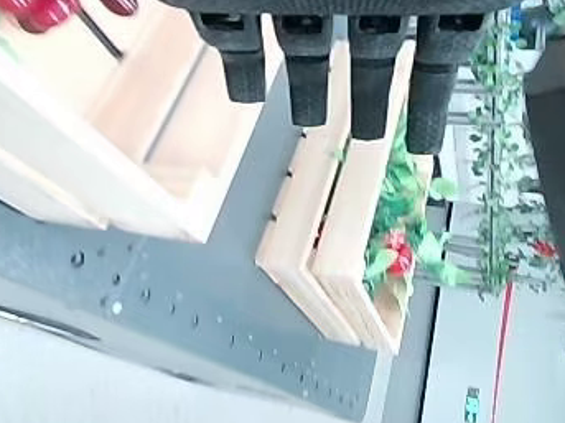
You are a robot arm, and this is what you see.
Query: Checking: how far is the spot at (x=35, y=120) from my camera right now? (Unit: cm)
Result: Roughly 20.7 cm.
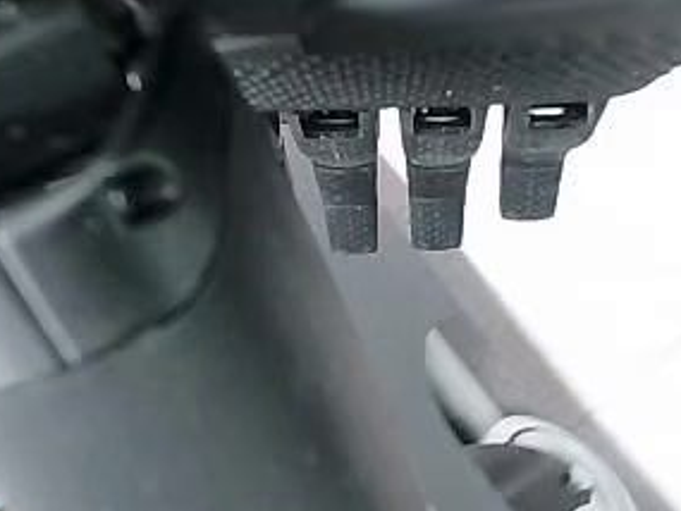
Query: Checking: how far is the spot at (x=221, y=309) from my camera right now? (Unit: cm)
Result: Roughly 6.6 cm.
